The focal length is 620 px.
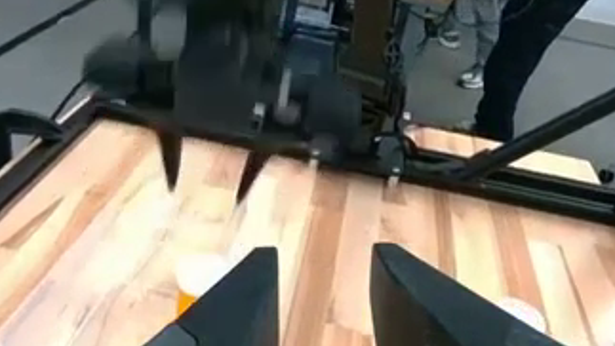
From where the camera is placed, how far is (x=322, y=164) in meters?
0.843

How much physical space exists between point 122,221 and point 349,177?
30.6cm

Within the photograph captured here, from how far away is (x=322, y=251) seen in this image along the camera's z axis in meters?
0.674

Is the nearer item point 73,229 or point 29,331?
point 29,331

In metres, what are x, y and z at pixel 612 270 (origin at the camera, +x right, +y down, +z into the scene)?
(0.353, 0.114, 0.734)

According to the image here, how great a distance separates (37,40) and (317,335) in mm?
3161

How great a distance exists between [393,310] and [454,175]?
0.759 meters

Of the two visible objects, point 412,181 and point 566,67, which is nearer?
point 412,181

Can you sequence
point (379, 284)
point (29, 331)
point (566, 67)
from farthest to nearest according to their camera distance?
point (566, 67), point (29, 331), point (379, 284)

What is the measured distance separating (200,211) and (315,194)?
0.490ft

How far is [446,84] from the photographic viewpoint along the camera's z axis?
339.2 centimetres

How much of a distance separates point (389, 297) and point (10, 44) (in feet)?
11.427

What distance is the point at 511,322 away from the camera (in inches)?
3.05

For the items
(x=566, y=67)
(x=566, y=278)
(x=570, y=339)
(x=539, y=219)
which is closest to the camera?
(x=570, y=339)

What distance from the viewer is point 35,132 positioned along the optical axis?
737mm

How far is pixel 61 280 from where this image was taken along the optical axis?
1.858 ft

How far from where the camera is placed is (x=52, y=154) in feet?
2.406

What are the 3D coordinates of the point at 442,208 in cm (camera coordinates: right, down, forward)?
(17.0, 4.5, 79.4)

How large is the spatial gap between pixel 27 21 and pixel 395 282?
3.838 m

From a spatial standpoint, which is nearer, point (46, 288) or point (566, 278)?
point (46, 288)

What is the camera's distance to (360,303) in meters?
0.614

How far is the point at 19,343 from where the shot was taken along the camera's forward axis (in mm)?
497

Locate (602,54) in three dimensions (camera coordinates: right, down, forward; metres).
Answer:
(1.991, -0.806, 4.253)
